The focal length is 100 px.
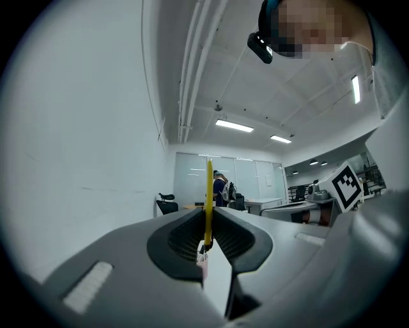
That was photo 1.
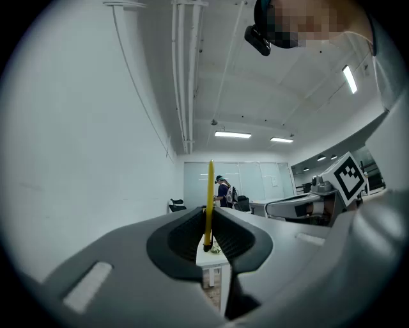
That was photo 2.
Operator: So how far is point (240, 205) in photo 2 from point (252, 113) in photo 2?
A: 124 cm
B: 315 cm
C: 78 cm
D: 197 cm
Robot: B
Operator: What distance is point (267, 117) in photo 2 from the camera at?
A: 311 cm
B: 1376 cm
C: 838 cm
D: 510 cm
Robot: A
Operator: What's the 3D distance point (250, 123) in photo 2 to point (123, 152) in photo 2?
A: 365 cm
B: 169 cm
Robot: A
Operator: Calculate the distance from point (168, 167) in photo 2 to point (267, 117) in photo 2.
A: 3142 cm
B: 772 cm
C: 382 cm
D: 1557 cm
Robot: C
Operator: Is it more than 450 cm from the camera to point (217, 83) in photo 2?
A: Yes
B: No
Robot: B
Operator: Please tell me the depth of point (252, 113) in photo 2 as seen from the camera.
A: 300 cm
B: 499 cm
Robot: A
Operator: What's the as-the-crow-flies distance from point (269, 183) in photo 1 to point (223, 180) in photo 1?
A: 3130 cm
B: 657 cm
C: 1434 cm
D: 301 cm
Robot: D
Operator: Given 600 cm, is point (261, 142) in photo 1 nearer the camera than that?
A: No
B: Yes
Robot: B
